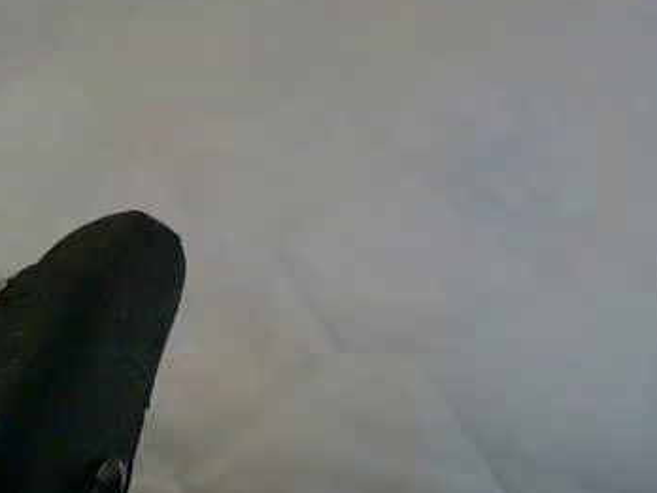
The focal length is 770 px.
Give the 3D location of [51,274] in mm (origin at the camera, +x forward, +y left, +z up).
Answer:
(84, 29, -3)

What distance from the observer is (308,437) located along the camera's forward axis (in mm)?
342

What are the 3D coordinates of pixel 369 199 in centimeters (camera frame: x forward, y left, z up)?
(41.8, -2.3, 2.5)

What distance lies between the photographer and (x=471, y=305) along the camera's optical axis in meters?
0.358

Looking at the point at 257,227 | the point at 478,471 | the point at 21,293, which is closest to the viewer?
the point at 21,293

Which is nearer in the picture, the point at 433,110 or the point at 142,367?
the point at 142,367

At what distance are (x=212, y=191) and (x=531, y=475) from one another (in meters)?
0.229

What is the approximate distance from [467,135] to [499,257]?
0.103m

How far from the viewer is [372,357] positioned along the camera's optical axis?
352 millimetres

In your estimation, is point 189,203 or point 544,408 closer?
point 544,408

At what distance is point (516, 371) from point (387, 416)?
59 millimetres

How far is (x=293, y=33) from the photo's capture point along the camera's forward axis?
1.887 ft

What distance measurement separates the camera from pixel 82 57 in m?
0.583

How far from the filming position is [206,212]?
427mm

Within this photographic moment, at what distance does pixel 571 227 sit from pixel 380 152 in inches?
4.74

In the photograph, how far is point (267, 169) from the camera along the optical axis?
449mm

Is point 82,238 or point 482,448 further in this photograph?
point 482,448

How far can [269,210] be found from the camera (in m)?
0.421

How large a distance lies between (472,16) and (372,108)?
5.62 inches

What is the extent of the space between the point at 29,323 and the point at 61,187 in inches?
16.09

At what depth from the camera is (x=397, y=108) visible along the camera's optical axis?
47.8 centimetres

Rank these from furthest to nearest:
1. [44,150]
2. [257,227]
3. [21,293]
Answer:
[44,150] → [257,227] → [21,293]

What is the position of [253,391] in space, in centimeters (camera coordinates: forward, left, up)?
(35.5, 3.3, -6.6)
